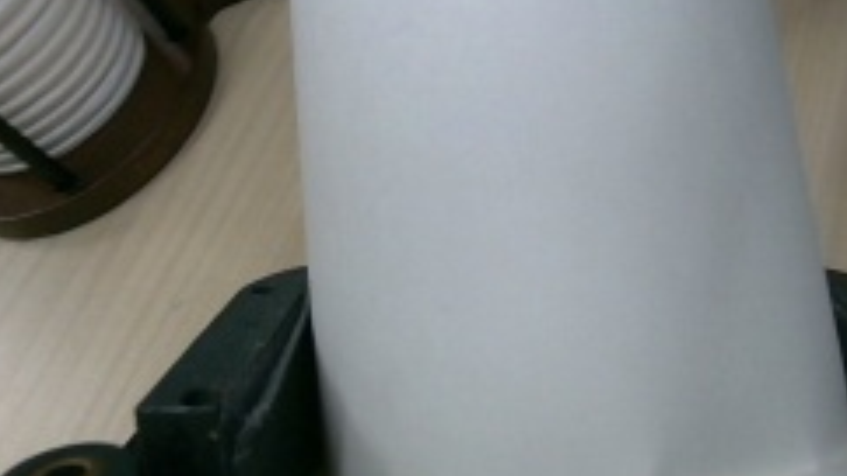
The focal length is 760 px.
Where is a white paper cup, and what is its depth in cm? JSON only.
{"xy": [586, 386], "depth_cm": 6.2}
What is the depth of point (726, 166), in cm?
6.6
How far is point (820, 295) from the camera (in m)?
0.073
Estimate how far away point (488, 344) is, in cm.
6.4
